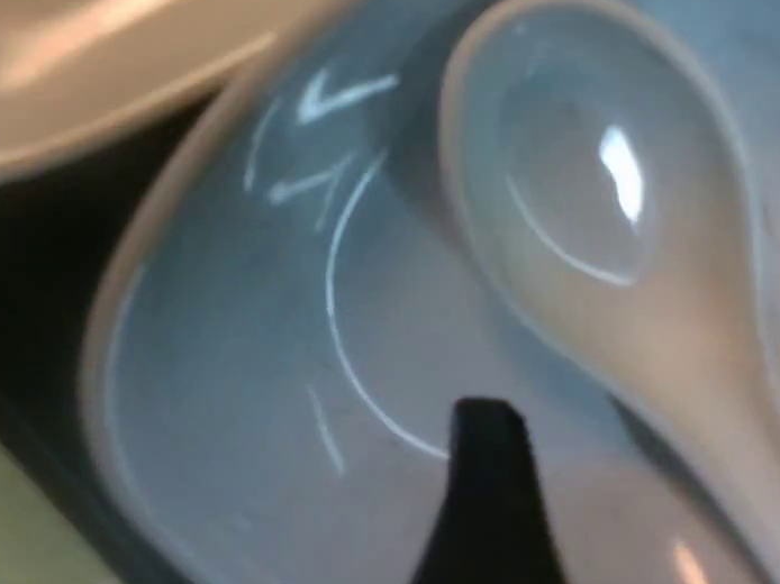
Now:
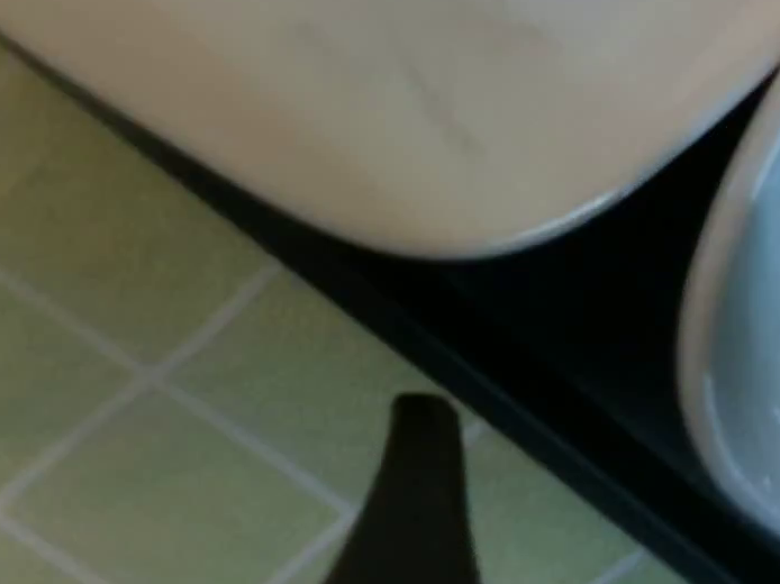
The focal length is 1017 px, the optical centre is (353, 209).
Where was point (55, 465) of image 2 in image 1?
out of view
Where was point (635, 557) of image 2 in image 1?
[121, 567]
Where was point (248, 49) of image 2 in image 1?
out of view
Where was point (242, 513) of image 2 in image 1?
out of view
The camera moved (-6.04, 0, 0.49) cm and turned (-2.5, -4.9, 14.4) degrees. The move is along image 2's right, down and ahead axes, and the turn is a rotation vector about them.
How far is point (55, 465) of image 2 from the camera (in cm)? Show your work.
Match in image 1: out of view, so can't triangulate
Depth by eye ≈ 16.5 cm
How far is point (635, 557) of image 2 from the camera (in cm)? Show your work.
Match in image 1: (121, 567)
Lens distortion: small
With the camera's turn undone = (121, 567) rotated by (2.5, 4.9, -14.4) degrees = (301, 549)
Parallax in x = 301 − 635 = -334 px
Pixels from centre = 301 − 353 = -52 px
Depth = (focal length × move right − pixels from centre × move ahead) / parallax = (1017 × (-6.04) − (-52) × 0.49) / (-334) = (-6142.68 − (-25.48)) / (-334) = -6117.2 / (-334) = 18.3 cm
